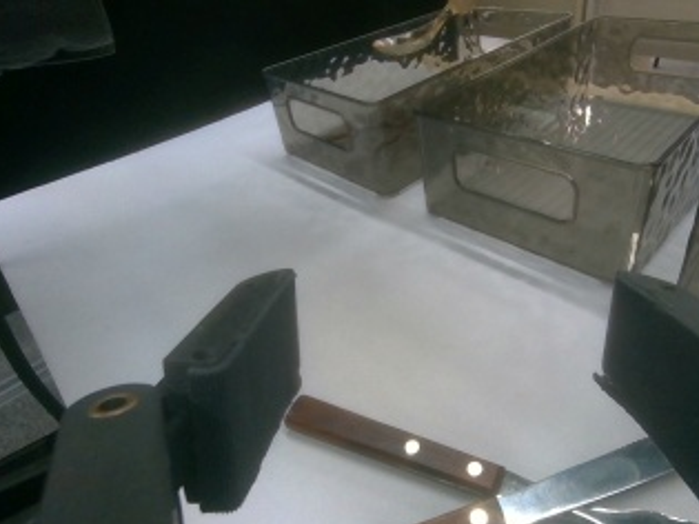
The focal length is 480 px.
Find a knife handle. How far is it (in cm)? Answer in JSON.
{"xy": [318, 418], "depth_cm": 21.4}
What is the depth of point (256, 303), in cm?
8.1
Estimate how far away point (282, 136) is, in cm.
44.9
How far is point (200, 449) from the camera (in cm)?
6.6
